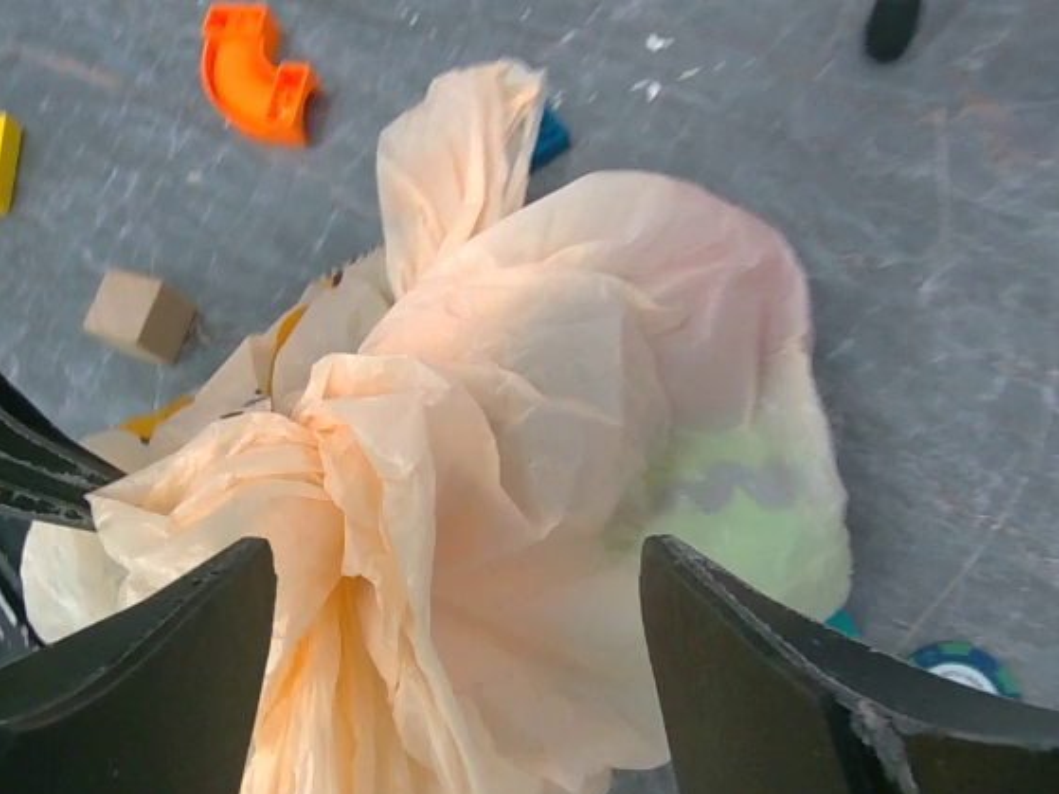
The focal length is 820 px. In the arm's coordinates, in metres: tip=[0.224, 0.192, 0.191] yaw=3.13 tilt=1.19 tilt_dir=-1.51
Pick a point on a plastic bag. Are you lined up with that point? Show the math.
Plastic bag: at (516, 402)
Where the gripper would land, going straight down: (497, 589)
Error right in the picture ≈ 0.007 m
Error up in the picture ≈ 0.043 m
Picture right, in the arm's axes = (cos(yaw), sin(yaw)) = (cos(3.13), sin(3.13)) = (-1.000, 0.012)
Picture up, in the arm's axes = (-sin(yaw), cos(yaw)) = (-0.012, -1.000)
Move = error right × picture right + error up × picture up = 0.007 × (-1.000, 0.012) + 0.043 × (-0.012, -1.000) = (-0.008, -0.043) m
New position = tip + move = (0.224, 0.192) + (-0.008, -0.043) = (0.216, 0.149) m
Distance to move = √((-0.008)² + (-0.043)²) = 0.044 m
Lined up (within 0.02 m)? 0.044 ≥ 0.02, so no
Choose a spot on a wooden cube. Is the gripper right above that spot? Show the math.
Wooden cube: at (141, 313)
Where the gripper would land, going straight down: (497, 589)
Error right in the picture ≈ -0.168 m
Error up in the picture ≈ 0.136 m
Picture right, in the arm's axes = (cos(yaw), sin(yaw)) = (cos(3.13), sin(3.13)) = (-1.000, 0.012)
Picture up, in the arm's axes = (-sin(yaw), cos(yaw)) = (-0.012, -1.000)
Move = error right × picture right + error up × picture up = -0.168 × (-1.000, 0.012) + 0.136 × (-0.012, -1.000) = (0.166, -0.138) m
New position = tip + move = (0.224, 0.192) + (0.166, -0.138) = (0.390, 0.054) m
Distance to move = √(0.166² + (-0.138)²) = 0.216 m
Lined up (within 0.02 m)? 0.216 ≥ 0.02, so no
